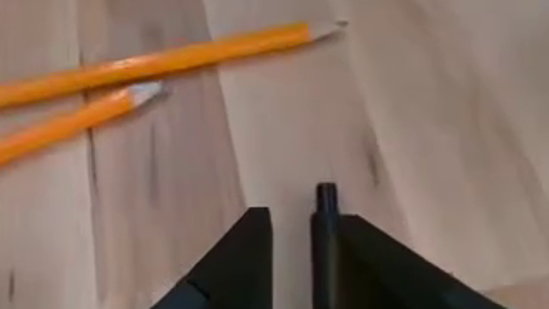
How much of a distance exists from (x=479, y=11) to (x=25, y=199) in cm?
16.3

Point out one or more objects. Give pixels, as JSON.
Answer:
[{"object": "pen", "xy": [327, 216]}]

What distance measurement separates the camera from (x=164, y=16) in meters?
0.191

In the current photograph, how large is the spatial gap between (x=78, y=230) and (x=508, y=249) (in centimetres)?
12.0

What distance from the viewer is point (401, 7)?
0.650ft

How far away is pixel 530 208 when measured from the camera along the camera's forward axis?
0.166 metres

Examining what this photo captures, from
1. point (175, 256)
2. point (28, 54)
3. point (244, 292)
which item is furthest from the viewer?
point (28, 54)

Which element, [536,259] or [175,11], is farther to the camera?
[175,11]

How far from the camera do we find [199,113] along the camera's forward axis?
0.174 m

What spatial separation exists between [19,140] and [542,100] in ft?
0.537

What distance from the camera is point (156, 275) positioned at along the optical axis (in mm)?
150

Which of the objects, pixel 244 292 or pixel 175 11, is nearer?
pixel 244 292

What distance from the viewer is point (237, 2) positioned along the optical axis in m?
0.195

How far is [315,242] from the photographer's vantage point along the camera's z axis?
15.6cm

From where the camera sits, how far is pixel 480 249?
0.159 metres

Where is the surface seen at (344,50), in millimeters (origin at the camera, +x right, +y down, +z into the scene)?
(23, -35, 188)

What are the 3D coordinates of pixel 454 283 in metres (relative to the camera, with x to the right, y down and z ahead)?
(0.023, 0.017, 0.075)
